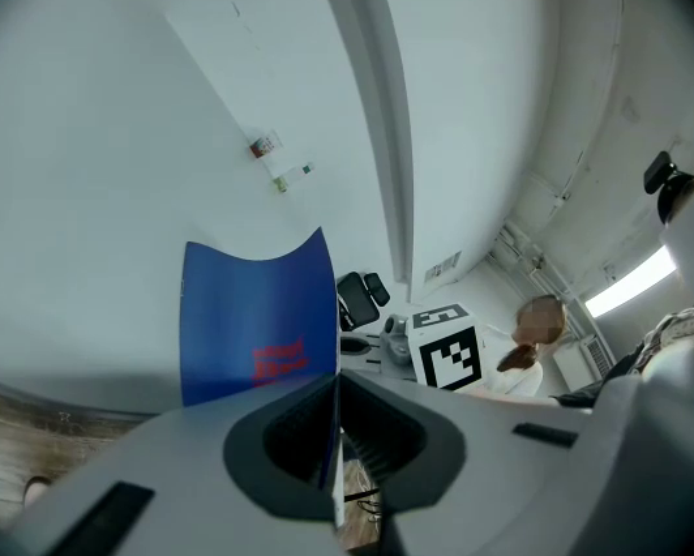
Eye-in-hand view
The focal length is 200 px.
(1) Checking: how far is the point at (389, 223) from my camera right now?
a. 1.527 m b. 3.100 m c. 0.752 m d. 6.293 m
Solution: a
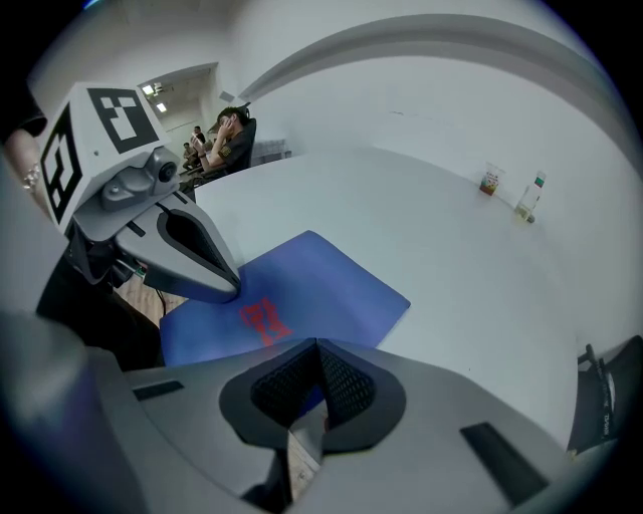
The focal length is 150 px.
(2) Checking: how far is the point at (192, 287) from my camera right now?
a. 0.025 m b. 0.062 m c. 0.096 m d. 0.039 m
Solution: c
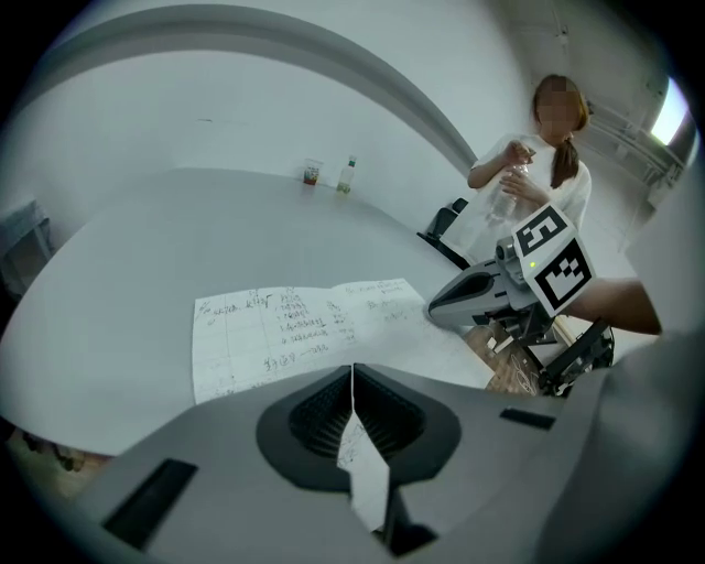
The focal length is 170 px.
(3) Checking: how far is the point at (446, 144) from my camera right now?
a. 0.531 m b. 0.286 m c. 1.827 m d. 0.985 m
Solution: d
